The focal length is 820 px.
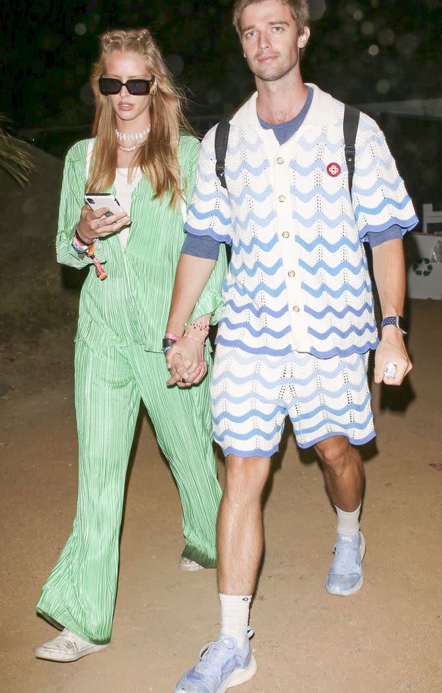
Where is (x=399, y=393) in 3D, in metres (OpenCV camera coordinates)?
(1.52, 0.40, 6.97)

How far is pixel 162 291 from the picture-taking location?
3.18m

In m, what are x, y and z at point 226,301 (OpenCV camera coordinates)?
(0.02, -0.17, 3.02)

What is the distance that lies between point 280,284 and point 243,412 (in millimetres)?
482

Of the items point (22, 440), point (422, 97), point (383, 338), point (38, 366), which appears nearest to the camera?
point (383, 338)

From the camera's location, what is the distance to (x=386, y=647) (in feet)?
10.2

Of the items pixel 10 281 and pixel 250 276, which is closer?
pixel 250 276

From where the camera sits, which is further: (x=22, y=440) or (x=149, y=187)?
(x=22, y=440)

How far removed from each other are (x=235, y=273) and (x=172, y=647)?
1.47 meters

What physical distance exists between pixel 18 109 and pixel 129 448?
1672 centimetres

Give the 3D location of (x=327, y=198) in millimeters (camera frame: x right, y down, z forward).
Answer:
(366, -505, 2798)

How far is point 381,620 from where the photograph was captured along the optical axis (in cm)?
334

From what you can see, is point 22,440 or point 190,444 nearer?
point 190,444

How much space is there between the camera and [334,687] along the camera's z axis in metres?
2.87

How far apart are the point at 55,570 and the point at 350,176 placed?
1.80 metres

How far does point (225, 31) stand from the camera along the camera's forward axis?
1860cm

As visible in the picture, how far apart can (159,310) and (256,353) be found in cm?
45

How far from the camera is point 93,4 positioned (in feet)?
55.4

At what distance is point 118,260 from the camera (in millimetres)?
3116

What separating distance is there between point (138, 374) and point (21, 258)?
7129 mm

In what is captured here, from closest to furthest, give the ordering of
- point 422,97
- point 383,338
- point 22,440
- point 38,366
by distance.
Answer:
point 383,338 < point 22,440 < point 38,366 < point 422,97

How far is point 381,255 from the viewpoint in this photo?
9.43 feet

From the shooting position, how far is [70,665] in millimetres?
3087
